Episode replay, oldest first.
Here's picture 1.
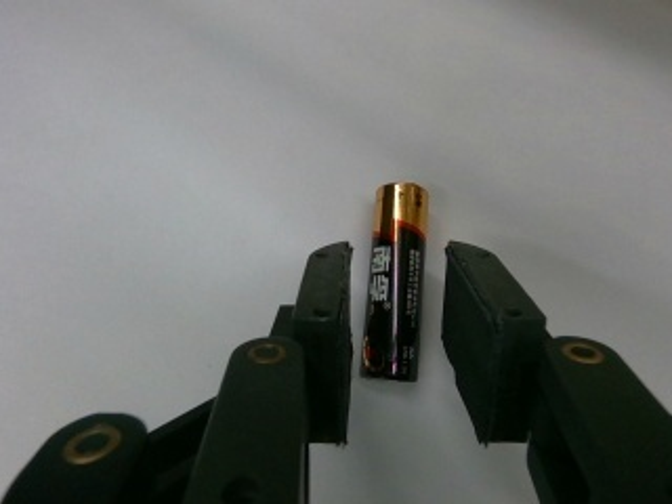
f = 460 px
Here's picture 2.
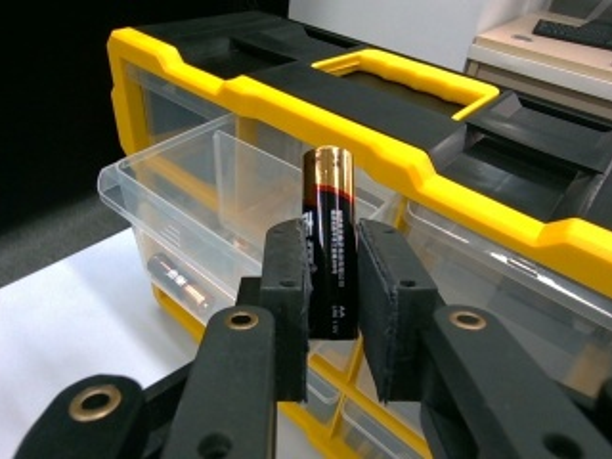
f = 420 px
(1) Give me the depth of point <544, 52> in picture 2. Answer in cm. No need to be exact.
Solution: Approximately 111 cm.
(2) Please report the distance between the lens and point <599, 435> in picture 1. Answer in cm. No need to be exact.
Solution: Approximately 5 cm.
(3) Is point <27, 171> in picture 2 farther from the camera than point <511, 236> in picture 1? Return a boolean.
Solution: True
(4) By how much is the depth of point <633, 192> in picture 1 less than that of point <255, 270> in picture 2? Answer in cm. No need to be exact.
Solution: 4 cm.
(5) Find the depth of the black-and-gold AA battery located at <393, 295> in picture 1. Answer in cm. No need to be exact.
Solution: Approximately 11 cm.
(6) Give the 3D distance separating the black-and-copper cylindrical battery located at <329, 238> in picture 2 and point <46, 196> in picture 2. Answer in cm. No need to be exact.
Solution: Approximately 166 cm.
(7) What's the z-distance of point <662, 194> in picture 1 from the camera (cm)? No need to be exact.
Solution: Approximately 12 cm.
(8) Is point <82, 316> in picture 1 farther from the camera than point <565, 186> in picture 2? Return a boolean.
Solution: False
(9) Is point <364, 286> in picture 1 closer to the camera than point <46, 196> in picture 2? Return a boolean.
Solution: True
